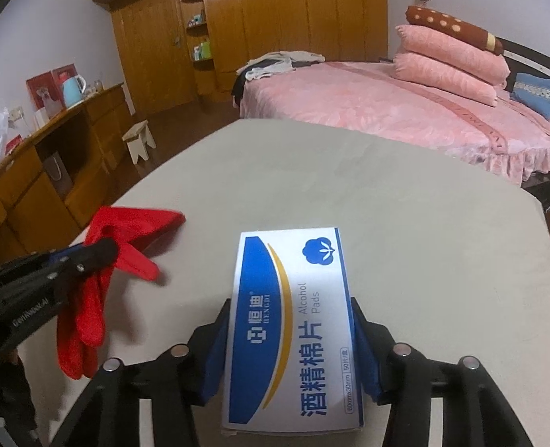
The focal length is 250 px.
Which of point x=281, y=237 and point x=109, y=320 is at the greater distance from the camera?
=> Point x=109, y=320 is further.
Find how much deeper point x=334, y=113 is than point x=218, y=254 in this image.
=> Point x=334, y=113 is 35.9cm farther back.
Between point x=414, y=151 and point x=109, y=320, how far is it?
=> roughly 42.2cm
What depth would a depth sensor at the camera report for point x=414, y=151?
=> 30.8cm or so.
which is nearer, point x=293, y=390 or point x=313, y=180
=> The nearer one is point x=293, y=390.
Let me check the distance from point x=218, y=254 to point x=293, y=390.
=> 14.6cm or so.
I need the actual distance from point x=313, y=180 to point x=334, y=113, not the on-screen one.
=> I'd say 38.9cm.
